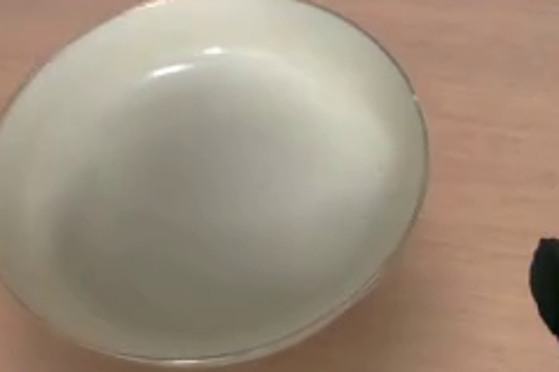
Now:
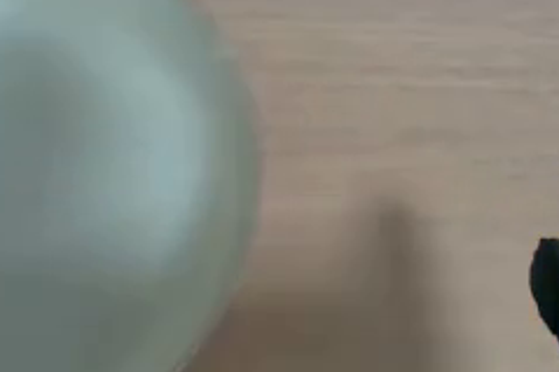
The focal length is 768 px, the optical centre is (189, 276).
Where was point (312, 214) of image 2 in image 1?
[464, 223]
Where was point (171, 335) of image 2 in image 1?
[350, 291]
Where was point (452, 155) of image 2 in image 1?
out of view
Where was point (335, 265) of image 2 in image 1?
[477, 261]
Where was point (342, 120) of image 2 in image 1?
[498, 161]
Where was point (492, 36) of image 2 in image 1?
out of view
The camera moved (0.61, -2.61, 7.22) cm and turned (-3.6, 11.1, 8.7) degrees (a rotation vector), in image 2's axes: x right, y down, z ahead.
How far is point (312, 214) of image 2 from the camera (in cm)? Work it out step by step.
Same point in image 1: (464, 223)
Lens distortion: small
Without the rotation = (464, 223) rotated by (3.6, -11.1, -8.7) degrees = (293, 149)
Shift in y = 149 - 214 = -65 px
Pixels from centre = 149 - 276 = -127 px
Depth = (focal length * move down - pixels from centre * move ahead) / shift = (768 * (-2.61) - (-127) * 7.22) / (-65) = (-2004.48 - (-916.94)) / (-65) = -1087.54 / (-65) = 16.7 cm
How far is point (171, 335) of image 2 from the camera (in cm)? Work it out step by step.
Same point in image 1: (350, 291)
Lens distortion: small
Without the rotation = (350, 291) rotated by (3.6, -11.1, -8.7) degrees = (196, 230)
Shift in y = 230 - 335 = -105 px
Pixels from centre = 230 - 276 = -46 px
Depth = (focal length * move down - pixels from centre * move ahead) / shift = (768 * (-2.61) - (-46) * 7.22) / (-105) = (-2004.48 - (-332.12)) / (-105) = -1672.36 / (-105) = 15.9 cm
